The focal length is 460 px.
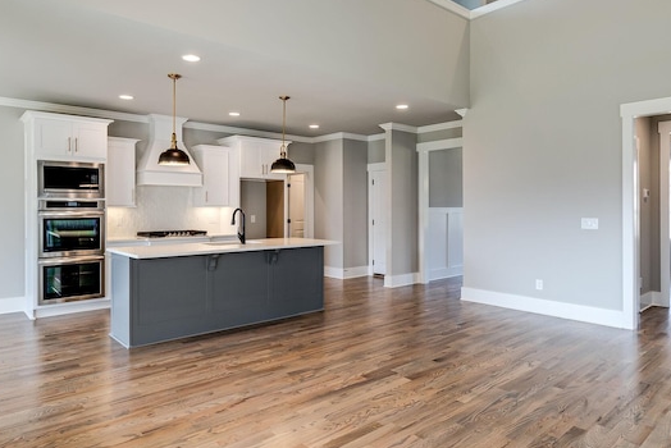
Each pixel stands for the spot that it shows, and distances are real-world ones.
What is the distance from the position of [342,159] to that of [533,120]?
11.3 ft

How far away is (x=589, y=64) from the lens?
209 inches

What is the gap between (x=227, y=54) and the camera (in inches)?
158

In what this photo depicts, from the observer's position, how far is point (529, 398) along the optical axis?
3.22 m

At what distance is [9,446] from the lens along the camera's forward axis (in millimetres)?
2441

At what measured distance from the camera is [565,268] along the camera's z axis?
558cm

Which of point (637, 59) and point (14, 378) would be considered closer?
point (14, 378)

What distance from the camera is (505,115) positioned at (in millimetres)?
6025

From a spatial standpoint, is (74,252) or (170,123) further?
(170,123)

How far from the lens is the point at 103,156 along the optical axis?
5.64 m

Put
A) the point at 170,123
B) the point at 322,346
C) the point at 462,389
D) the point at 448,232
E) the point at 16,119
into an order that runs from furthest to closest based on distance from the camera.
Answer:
the point at 448,232
the point at 170,123
the point at 16,119
the point at 322,346
the point at 462,389

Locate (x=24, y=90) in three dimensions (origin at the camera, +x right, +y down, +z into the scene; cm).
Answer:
(-357, -154, 503)

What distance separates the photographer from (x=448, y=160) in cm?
861

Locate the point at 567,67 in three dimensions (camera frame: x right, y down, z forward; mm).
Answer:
(2710, -1838, 5456)

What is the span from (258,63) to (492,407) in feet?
11.4

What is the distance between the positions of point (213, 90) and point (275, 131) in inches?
108

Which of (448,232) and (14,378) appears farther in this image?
(448,232)

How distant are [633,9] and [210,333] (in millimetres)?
5596

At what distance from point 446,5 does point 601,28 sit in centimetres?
176

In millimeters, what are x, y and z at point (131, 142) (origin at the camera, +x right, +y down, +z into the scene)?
(-2821, -1124, 6138)

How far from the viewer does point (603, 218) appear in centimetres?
526

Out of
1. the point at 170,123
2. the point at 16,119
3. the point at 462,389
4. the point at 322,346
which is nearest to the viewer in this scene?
the point at 462,389

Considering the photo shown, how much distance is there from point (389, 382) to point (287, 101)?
3804 mm
